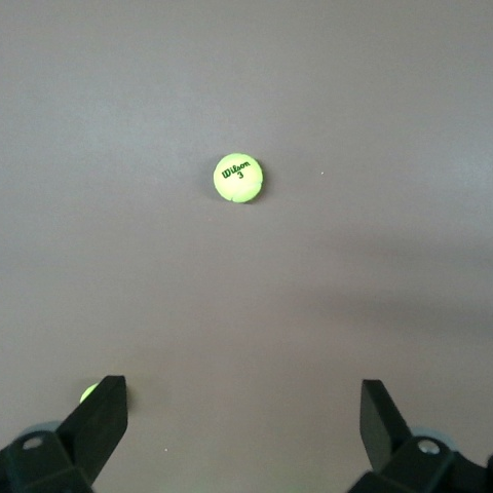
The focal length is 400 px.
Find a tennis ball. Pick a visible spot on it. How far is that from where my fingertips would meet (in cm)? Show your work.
Where the fingertips would meet: pixel (244, 401), depth ≈ 16.4 cm
Tennis ball: pixel (237, 175), depth ≈ 53.9 cm
Forward = object depth - fingertip depth = 53.9 - 16.4 = 37.5 cm
Right of the fingertips ≈ -3.2 cm
Down from the fingertips ≈ -16.5 cm
Straight-line distance = sqrt(forward^2 + right^2 + down^2) = sqrt(37.5^2 + (-3.2)^2 + (-16.5)^2) = 41.1 cm
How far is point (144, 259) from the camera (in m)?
0.627
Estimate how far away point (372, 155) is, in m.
0.587
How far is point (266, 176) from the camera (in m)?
0.598
